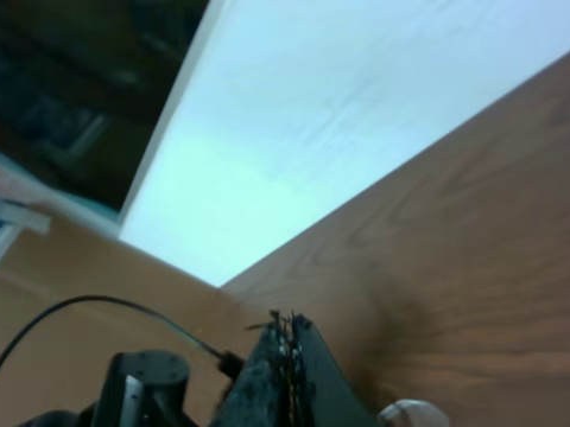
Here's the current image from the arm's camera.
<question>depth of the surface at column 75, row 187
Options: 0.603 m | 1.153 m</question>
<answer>1.153 m</answer>
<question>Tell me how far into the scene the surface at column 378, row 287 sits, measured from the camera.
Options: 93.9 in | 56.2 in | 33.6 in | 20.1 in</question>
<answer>20.1 in</answer>
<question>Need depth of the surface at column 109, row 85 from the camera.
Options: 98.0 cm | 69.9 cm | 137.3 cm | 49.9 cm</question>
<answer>98.0 cm</answer>
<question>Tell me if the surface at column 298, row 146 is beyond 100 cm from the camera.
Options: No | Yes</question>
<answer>No</answer>
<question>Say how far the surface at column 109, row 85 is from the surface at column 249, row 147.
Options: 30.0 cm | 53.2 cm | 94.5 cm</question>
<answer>53.2 cm</answer>
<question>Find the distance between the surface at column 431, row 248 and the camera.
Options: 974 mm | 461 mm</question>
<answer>461 mm</answer>
